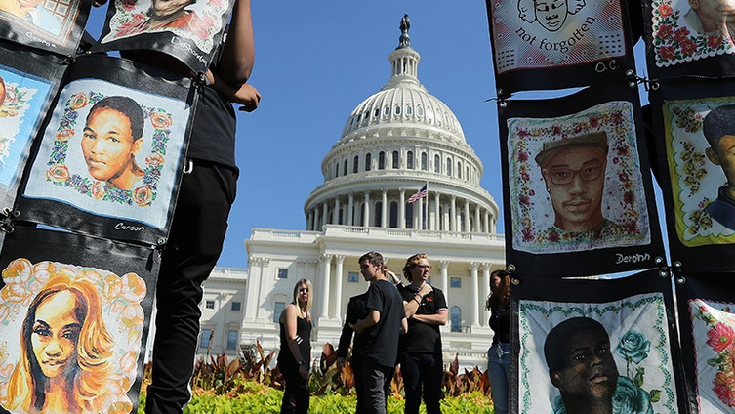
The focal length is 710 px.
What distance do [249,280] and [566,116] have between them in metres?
64.1

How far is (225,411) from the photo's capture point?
901cm

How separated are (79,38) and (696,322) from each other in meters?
3.10

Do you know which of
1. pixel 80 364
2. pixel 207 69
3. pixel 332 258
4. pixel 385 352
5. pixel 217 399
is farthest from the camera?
pixel 332 258

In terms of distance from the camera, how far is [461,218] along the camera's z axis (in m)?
76.1

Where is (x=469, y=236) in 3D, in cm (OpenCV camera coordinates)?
(949, 274, 6659)

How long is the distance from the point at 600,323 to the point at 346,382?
8.30 m

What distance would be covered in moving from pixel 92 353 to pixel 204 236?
2.29 ft

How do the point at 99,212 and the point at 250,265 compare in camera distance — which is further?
the point at 250,265

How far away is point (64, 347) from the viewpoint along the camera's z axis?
9.40ft

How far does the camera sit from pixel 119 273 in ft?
9.91

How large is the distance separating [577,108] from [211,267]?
1.96m

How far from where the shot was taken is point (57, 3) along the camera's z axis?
340 centimetres

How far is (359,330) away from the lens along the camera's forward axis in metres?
7.36

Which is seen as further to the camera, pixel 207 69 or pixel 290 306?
pixel 290 306

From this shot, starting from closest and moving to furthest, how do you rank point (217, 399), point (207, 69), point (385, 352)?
point (207, 69), point (385, 352), point (217, 399)

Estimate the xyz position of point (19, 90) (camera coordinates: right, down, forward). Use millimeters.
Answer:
(-1548, -520, 3157)

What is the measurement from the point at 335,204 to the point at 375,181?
237 inches

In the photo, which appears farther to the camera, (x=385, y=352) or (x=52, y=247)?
(x=385, y=352)

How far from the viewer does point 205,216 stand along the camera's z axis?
129 inches

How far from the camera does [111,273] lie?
3004 mm

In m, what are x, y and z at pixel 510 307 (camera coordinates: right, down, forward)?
(0.65, 0.45, 3.22)

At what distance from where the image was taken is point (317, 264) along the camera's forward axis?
221 feet
